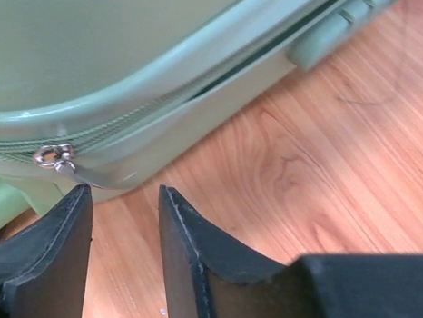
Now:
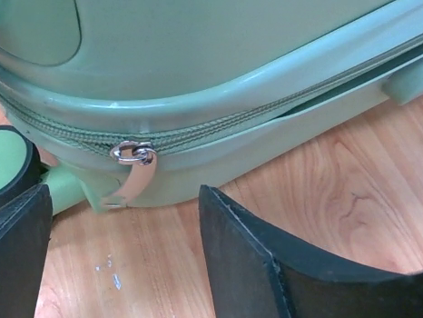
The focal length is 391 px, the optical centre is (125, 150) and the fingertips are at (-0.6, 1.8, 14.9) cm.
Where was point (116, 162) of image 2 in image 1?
[42, 168]
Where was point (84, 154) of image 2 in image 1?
[13, 165]
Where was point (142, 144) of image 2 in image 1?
[62, 146]
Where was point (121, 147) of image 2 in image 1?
[42, 153]
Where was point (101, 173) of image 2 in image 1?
[37, 180]
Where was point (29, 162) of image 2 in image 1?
out of view
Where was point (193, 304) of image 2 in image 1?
[151, 287]
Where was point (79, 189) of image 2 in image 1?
[21, 198]
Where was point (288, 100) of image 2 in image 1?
[192, 82]
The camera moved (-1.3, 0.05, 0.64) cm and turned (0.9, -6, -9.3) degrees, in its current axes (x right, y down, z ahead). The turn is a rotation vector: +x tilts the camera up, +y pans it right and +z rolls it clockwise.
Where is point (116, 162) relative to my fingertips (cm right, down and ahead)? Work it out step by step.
Match in image 1: (42, 168)
Lens distortion: small
Without the rotation = (42, 168) rotated by (-0.9, 6, 9.3) degrees = (82, 164)
Parallax in x = 82 − 116 = -34 px
Pixels from centre = 82 − 125 = -43 px
Depth = (focal length × move right − pixels from centre × move ahead) ÷ parallax = (391 × (-1.3) − (-43) × 0.64) ÷ (-34) = (-508.3 − (-27.52)) ÷ (-34) = -480.78 ÷ (-34) = 14.1 cm
Right of the camera = (x − centre x) × depth ÷ focal length = (116 − 125) × 14.1 ÷ 391 = -0.3 cm
Down from the camera = (y − centre y) × depth ÷ focal length = (162 − 150) × 14.1 ÷ 391 = 0.4 cm
Offset = (right, down, depth) − fingertips = (-0.3, 0.4, 14.1) − (-0.6, 1.8, 14.9) = (0.3, -1.4, -0.8) cm
Is that point where the fingertips would close? maybe
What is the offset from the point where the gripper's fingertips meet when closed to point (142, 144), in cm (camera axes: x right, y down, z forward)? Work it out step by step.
Match in image 1: (62, 146)
Lens distortion: small
Without the rotation = (62, 146) rotated by (-0.9, 6, 9.3) degrees = (104, 145)
Parallax in x = 104 − 142 = -38 px
Pixels from centre = 104 − 125 = -21 px
Depth = (focal length × move right − pixels from centre × move ahead) ÷ parallax = (391 × (-1.3) − (-21) × 0.64) ÷ (-38) = (-508.3 − (-13.44)) ÷ (-38) = -494.86 ÷ (-38) = 13.0 cm
Right of the camera = (x − centre x) × depth ÷ focal length = (142 − 125) × 13.0 ÷ 391 = 0.6 cm
Down from the camera = (y − centre y) × depth ÷ focal length = (144 − 150) × 13.0 ÷ 391 = -0.2 cm
Offset = (right, down, depth) − fingertips = (0.6, -0.2, 13.0) − (-0.6, 1.8, 14.9) = (1.2, -2.0, -1.9) cm
Is that point where the fingertips would close? no
